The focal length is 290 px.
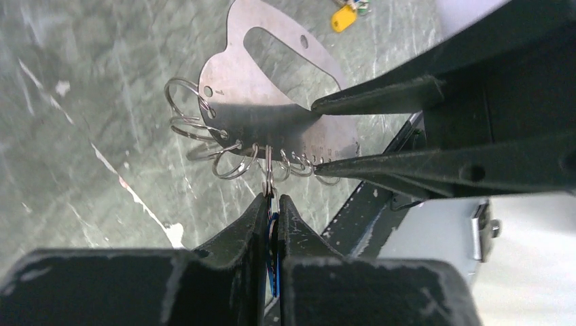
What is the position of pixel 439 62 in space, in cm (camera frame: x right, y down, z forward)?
(7.3, -4.9, 13.9)

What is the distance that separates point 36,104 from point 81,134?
27 millimetres

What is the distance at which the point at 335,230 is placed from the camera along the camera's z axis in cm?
36.7

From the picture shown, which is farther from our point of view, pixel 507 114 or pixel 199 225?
pixel 199 225

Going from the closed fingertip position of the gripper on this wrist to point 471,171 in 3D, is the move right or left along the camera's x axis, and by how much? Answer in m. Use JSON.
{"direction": "right", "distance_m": 0.088}

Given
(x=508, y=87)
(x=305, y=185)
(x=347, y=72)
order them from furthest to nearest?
1. (x=347, y=72)
2. (x=305, y=185)
3. (x=508, y=87)

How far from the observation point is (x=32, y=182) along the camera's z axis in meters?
0.172

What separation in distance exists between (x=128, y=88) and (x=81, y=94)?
29 mm

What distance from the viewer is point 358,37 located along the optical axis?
38.2cm

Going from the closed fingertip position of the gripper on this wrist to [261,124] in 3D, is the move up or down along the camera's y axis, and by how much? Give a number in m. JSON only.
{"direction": "up", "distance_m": 0.038}

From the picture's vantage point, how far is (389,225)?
451mm

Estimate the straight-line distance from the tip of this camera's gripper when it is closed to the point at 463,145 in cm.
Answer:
11.0

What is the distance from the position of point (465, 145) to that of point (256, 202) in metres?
0.121

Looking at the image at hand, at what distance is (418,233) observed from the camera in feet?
1.728

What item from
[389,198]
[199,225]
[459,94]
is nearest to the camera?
[459,94]

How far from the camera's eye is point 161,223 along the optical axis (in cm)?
22.4

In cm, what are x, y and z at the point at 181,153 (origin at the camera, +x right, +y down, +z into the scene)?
(-8.4, -0.9, 23.2)

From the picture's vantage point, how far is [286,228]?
9.7cm

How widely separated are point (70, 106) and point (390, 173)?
7.86 inches

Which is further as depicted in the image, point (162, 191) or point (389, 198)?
point (389, 198)

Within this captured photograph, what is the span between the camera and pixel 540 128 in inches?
4.86

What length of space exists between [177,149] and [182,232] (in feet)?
0.219

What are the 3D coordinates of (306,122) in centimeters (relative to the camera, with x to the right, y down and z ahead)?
(1.1, -2.5, 17.1)

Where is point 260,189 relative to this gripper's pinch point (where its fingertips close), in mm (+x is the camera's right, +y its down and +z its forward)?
(-20, 6, 137)

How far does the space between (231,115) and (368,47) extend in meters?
0.322

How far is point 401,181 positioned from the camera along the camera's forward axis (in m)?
0.180

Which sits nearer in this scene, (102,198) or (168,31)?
(102,198)
